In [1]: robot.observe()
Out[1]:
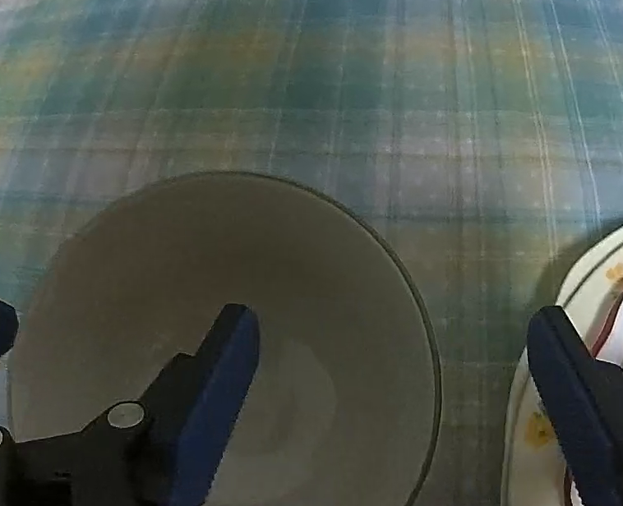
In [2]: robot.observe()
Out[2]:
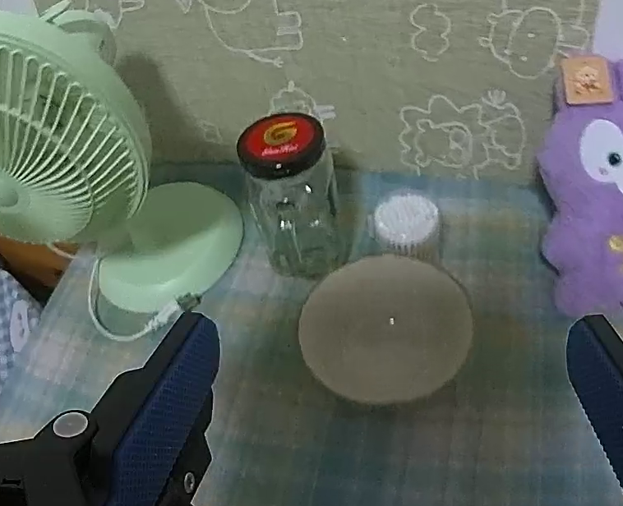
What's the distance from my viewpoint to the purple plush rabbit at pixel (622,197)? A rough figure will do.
around 334mm
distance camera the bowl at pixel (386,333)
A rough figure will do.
around 387mm
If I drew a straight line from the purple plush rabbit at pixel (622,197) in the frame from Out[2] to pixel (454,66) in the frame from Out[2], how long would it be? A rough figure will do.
around 190mm
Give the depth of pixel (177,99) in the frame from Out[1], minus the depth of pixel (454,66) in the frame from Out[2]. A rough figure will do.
-134mm
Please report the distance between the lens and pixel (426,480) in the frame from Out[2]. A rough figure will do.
around 339mm
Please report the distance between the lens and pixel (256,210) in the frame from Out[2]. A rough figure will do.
around 418mm
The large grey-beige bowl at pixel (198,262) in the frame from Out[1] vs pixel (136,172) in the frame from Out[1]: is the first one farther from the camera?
nope
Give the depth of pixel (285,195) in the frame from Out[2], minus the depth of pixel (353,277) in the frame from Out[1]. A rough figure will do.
257mm
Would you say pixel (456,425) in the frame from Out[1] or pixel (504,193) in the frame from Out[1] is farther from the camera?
pixel (504,193) in the frame from Out[1]
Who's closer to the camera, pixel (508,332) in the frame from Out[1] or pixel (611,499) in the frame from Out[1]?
pixel (611,499) in the frame from Out[1]
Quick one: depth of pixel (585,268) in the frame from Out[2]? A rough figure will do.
around 363mm
